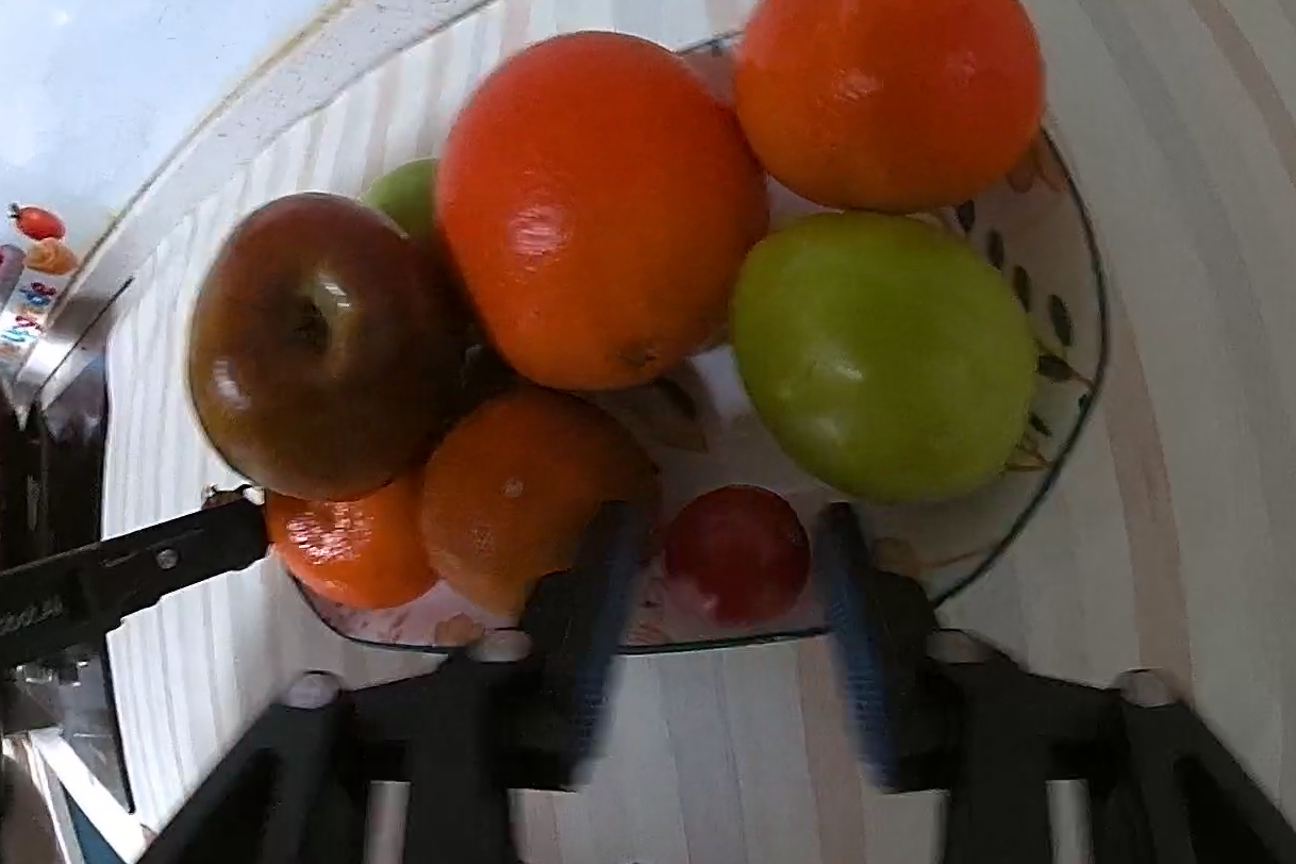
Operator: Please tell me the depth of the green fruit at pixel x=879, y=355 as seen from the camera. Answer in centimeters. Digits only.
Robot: 10.5
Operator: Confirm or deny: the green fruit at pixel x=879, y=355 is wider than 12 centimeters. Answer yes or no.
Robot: No
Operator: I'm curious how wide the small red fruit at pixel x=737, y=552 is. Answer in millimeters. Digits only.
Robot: 26
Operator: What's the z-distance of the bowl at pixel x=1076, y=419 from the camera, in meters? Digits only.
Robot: 0.117
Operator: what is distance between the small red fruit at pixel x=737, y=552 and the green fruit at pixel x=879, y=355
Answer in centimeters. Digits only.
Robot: 4.0
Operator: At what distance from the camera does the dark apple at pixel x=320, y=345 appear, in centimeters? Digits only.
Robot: 10.3
